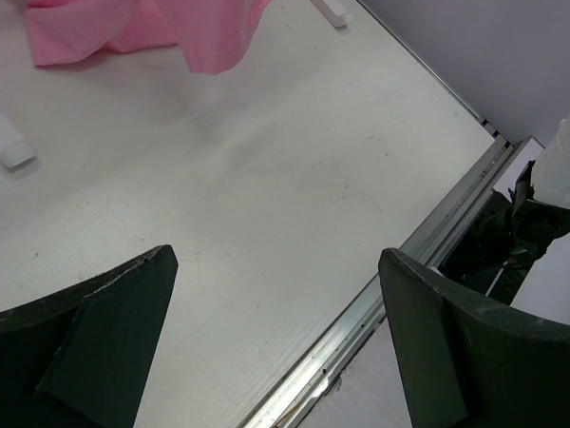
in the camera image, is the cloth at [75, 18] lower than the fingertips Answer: No.
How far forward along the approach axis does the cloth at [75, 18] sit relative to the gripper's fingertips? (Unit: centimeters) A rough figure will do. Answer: About 33 cm along the axis.
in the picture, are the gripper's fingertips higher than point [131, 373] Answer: Yes.
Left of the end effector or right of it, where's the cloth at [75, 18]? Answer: That's left.
